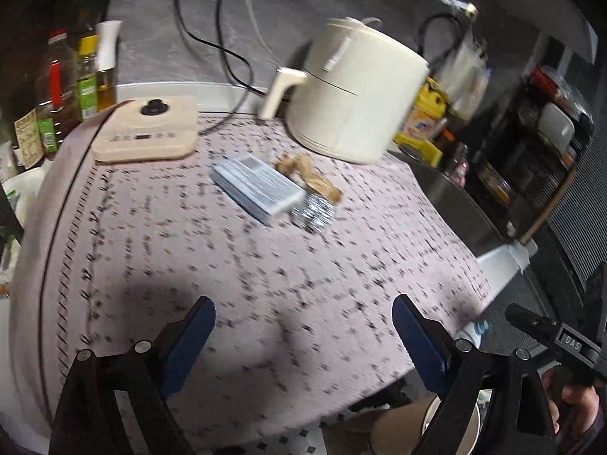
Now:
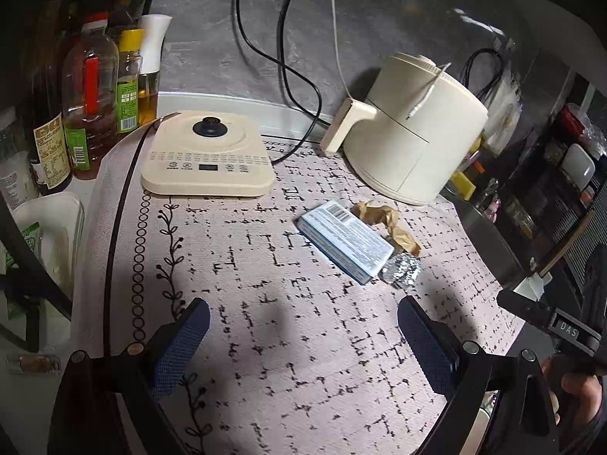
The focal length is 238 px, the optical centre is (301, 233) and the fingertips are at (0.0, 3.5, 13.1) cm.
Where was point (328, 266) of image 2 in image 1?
[233, 209]
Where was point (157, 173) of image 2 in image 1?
[102, 146]
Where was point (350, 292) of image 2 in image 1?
[251, 232]
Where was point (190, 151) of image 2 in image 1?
[132, 127]
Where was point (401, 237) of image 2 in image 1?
[314, 180]
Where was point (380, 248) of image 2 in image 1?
[286, 190]
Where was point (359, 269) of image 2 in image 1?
[259, 208]
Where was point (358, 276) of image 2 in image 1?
[260, 217]
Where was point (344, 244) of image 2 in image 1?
[246, 187]
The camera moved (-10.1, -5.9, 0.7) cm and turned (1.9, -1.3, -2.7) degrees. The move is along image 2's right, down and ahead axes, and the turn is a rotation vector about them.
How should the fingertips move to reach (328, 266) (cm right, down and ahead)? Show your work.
Match in image 1: (233, 209)
Lens distortion: small
With the camera's turn undone = (233, 209) rotated by (-1.9, 1.3, 2.7) degrees = (240, 214)
Shift in x = 240 - 328 = -88 px
Pixels from centre = 240 - 301 = -61 px
Depth = (focal length * move right - pixels from centre * move ahead) / shift = (238 * (-10.1) - (-61) * 0.7) / (-88) = (-2403.8 - (-42.7)) / (-88) = -2361.1 / (-88) = 26.8 cm
Right of the camera = (x - centre x) * depth / focal length = (328 - 301) * 26.8 / 238 = 3.0 cm
Down from the camera = (y - centre y) * depth / focal length = (266 - 233) * 26.8 / 238 = 3.7 cm
Offset = (right, down, depth) - fingertips = (3.0, 3.7, 26.8) - (0.0, 3.5, 13.1) = (3.0, 0.2, 13.7) cm
Is that point where the fingertips would close? no
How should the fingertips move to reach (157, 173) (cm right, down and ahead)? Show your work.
Match in image 1: (102, 146)
Lens distortion: too large to triangulate
Depth ~ 22.9 cm
Right of the camera ~ -16.4 cm
Down from the camera ~ -6.8 cm
Offset = (right, down, depth) - fingertips = (-16.4, -6.8, 22.9) - (0.0, 3.5, 13.1) = (-16.4, -10.3, 9.8) cm
Is that point where the fingertips would close? no
